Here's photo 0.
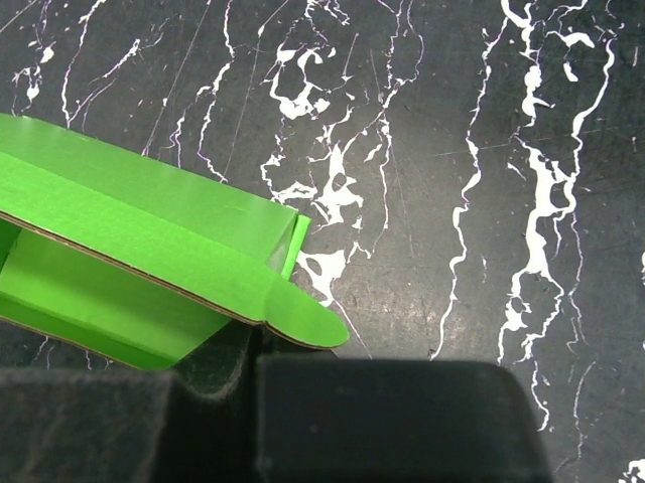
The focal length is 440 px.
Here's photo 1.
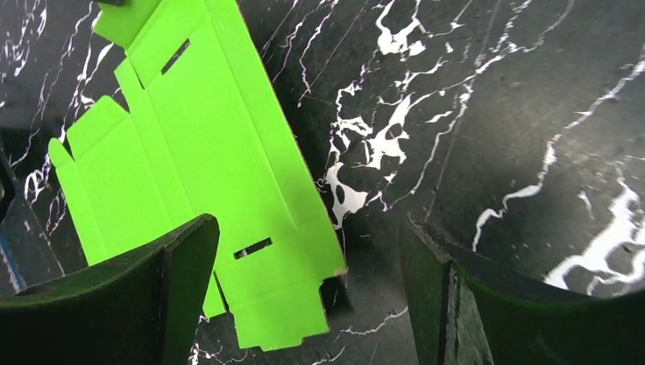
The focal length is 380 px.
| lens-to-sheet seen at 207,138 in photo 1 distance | 22cm |
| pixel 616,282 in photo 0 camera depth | 21cm |
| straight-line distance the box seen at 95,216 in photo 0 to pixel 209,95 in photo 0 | 14cm |
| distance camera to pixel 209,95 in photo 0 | 22cm |
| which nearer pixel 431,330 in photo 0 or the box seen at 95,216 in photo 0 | the box seen at 95,216 in photo 0 |
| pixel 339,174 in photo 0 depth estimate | 21cm |
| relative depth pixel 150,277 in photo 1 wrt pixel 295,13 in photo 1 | -12cm |
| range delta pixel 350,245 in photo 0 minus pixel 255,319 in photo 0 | 11cm |
